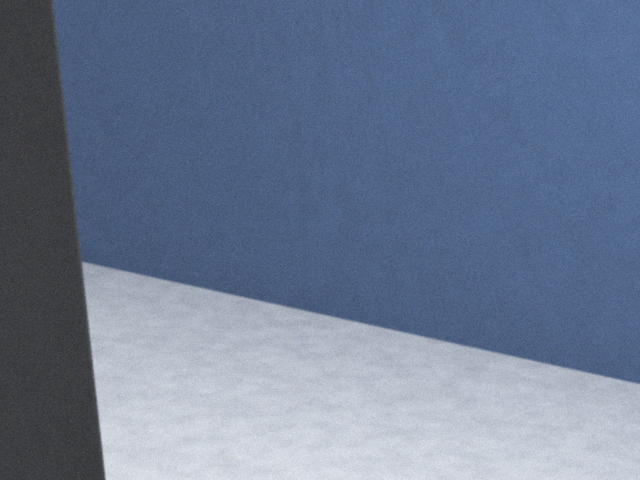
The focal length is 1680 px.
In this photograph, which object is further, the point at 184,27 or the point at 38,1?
the point at 184,27

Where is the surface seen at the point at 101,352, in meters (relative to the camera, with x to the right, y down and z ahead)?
(-0.582, 0.300, 4.467)

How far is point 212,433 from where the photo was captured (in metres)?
3.878

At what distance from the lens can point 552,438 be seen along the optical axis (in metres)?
3.850

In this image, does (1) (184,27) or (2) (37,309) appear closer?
(2) (37,309)

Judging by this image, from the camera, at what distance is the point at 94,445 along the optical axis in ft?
1.930

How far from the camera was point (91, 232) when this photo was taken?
533.0cm

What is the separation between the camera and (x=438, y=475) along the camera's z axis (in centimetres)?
363.1

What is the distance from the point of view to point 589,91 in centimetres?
414.8

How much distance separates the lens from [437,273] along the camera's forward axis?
4537mm

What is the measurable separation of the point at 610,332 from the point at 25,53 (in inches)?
149.16

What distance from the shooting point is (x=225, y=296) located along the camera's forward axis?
4995 mm

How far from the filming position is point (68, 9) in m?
5.201

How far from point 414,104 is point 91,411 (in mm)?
3925

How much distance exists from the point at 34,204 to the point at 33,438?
79 millimetres

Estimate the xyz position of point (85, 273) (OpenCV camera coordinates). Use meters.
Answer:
(-0.734, 0.105, 5.246)

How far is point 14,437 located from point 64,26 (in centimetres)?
477.0

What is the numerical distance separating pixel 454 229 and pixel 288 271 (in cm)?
60.4

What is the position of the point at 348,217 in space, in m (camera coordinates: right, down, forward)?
(0.080, -0.063, 4.686)

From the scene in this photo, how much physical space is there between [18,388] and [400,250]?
13.281ft
